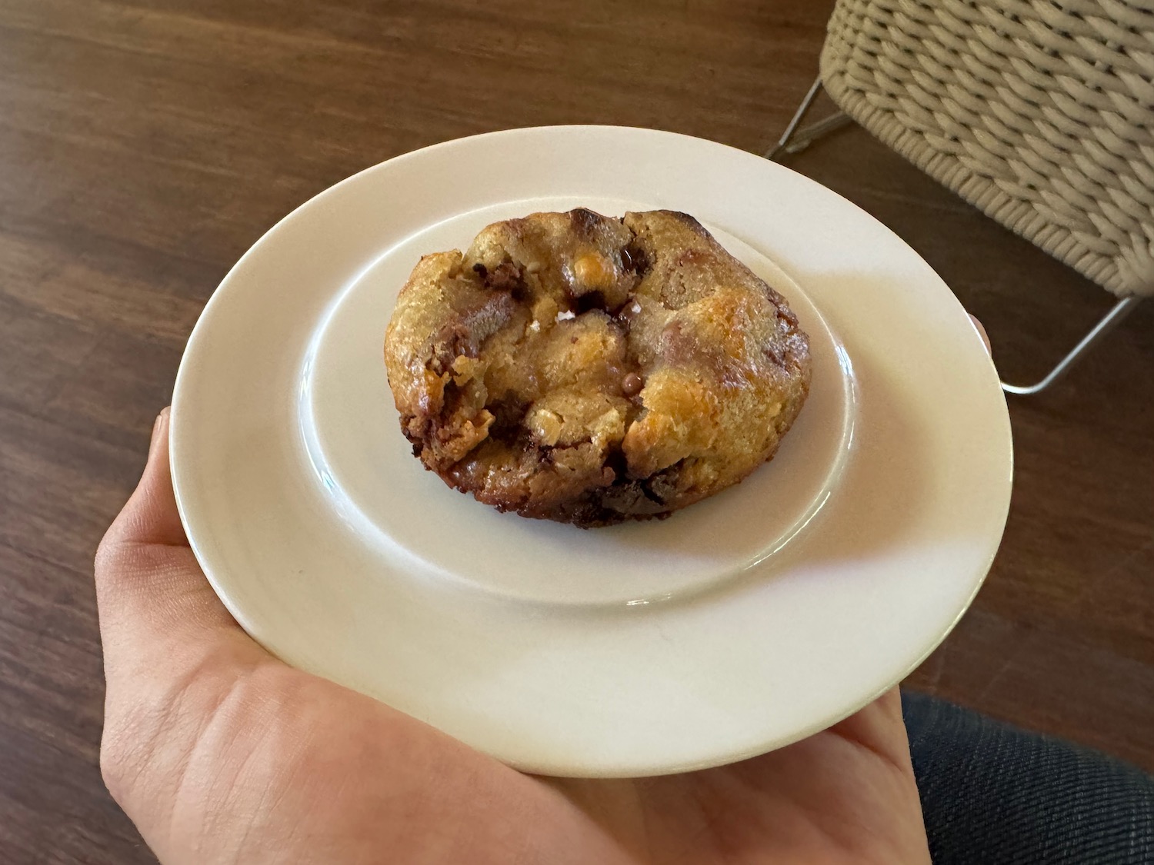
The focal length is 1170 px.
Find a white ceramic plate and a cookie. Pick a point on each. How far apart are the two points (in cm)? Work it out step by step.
White ceramic plate: pixel (570, 594), depth ≈ 22.4 cm
Cookie: pixel (592, 364), depth ≈ 23.3 cm
Offset in the image plane ≈ 4.5 cm
Depth offset = 23.3 − 22.4 = 0.9 cm
Straight-line distance = √(offset in the image plane² + depth offset²) = √(4.5² + 0.9²) = 4.6 cm
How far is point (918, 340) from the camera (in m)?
0.259
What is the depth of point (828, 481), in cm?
23.9
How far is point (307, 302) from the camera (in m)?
0.264
